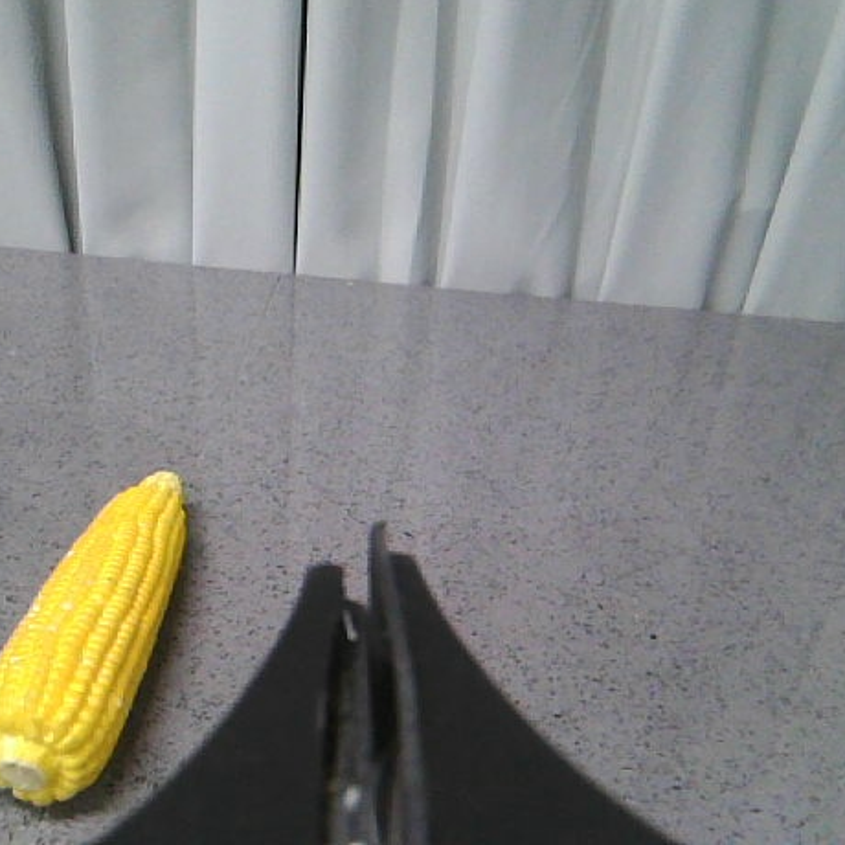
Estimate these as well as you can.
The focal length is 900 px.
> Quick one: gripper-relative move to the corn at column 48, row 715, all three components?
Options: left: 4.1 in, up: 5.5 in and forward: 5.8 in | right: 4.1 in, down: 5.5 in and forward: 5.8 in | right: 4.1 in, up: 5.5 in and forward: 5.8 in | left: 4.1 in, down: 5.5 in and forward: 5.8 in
left: 4.1 in, down: 5.5 in and forward: 5.8 in
